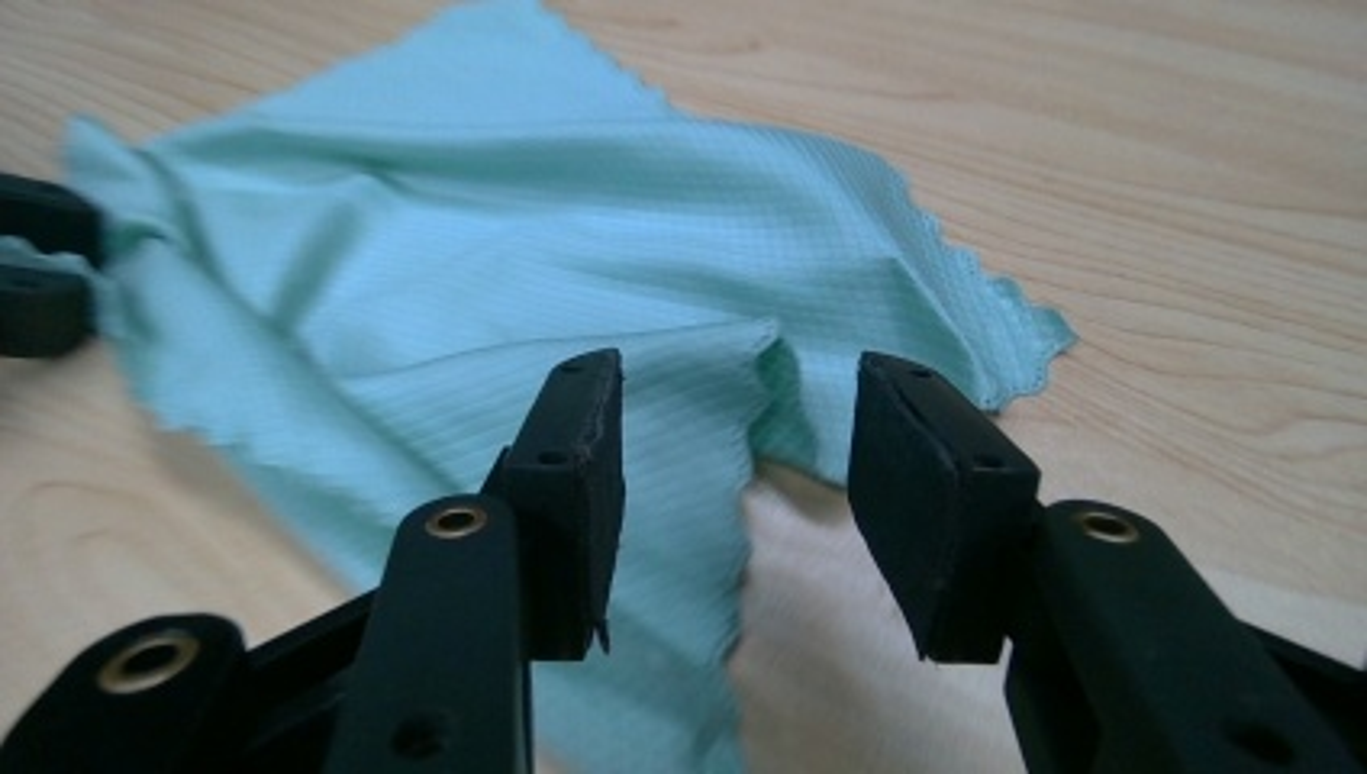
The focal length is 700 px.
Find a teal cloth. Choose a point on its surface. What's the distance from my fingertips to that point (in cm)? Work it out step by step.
Where the fingertips would meet: pixel (737, 440), depth ≈ 11.2 cm
Teal cloth: pixel (462, 217), depth ≈ 19.1 cm
Ahead = object depth − fingertip depth = 19.1 − 11.2 = 7.9 cm
Right of the fingertips ≈ -6.9 cm
Down from the fingertips ≈ -5.5 cm
Straight-line distance = √(ahead² + right² + down²) = √(7.9² + (-6.9)² + (-5.5)²) = 11.8 cm
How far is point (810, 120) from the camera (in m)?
0.21
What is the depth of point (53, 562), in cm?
14.8
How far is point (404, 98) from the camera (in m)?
0.23
